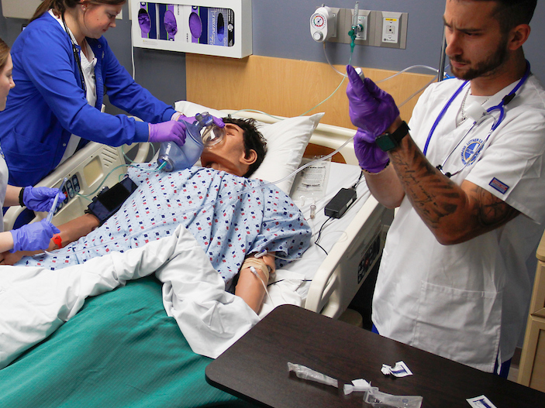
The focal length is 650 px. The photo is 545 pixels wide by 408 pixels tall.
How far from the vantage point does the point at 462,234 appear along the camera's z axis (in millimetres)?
1408

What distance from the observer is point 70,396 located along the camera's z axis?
59.3 inches

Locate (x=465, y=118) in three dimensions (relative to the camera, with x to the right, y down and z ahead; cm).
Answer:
(46, -21, 159)

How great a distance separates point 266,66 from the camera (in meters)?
3.02

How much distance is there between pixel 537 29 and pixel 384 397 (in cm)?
173

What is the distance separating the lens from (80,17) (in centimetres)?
241

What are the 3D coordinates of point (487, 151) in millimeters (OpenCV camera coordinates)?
(469, -117, 1475)

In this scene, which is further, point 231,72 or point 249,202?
point 231,72

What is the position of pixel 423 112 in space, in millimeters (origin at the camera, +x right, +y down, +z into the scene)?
(394, -241, 1745)

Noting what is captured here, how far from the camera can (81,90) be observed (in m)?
2.39

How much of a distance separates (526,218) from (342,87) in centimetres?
149

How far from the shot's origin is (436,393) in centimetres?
133

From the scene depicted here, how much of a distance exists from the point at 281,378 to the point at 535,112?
2.58ft

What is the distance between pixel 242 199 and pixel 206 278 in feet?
1.71

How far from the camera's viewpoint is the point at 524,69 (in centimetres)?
154

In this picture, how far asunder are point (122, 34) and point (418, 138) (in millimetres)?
2097

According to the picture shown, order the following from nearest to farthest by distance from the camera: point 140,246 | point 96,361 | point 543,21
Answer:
point 96,361 → point 140,246 → point 543,21

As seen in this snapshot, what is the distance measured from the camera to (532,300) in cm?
234

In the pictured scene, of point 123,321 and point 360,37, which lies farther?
point 360,37

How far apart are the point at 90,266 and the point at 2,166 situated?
0.54m

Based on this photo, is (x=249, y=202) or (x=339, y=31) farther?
(x=339, y=31)

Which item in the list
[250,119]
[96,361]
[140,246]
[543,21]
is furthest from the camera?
[250,119]

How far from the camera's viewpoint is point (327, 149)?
2.92m
